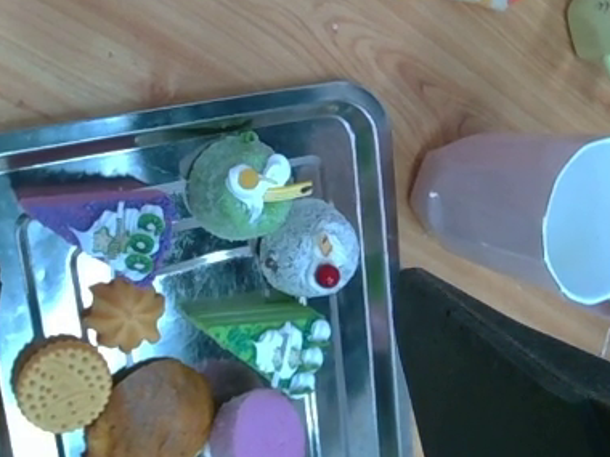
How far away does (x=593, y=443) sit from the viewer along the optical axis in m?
0.082

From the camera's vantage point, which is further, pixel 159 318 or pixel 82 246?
pixel 159 318

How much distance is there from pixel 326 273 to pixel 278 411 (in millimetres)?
82

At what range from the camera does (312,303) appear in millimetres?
420

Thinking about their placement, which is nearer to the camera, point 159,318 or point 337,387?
point 159,318

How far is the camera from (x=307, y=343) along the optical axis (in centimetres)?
38.1

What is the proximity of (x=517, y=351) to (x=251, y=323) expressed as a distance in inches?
10.77

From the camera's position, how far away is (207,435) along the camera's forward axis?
378mm

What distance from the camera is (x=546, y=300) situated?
0.525m

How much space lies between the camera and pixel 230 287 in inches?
15.37

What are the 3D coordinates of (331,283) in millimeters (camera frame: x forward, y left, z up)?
(377, -12, -29)

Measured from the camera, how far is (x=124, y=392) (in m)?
0.356

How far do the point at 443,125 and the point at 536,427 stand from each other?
371 mm

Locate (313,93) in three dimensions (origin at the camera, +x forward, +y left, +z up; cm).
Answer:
(38.6, -0.4, 7.5)

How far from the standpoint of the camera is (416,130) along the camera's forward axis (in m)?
0.439

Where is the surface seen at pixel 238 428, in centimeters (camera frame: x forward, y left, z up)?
(36.6, 3.6, -10.4)

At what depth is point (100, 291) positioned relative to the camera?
1.137 feet

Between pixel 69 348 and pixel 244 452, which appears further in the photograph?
pixel 244 452

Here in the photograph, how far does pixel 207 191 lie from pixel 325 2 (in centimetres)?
13.0

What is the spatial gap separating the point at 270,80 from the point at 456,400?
287 mm

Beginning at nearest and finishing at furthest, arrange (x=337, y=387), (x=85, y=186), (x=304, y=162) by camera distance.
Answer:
(x=85, y=186) < (x=304, y=162) < (x=337, y=387)

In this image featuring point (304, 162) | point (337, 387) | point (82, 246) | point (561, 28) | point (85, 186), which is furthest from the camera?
point (561, 28)

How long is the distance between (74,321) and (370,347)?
18.8 cm
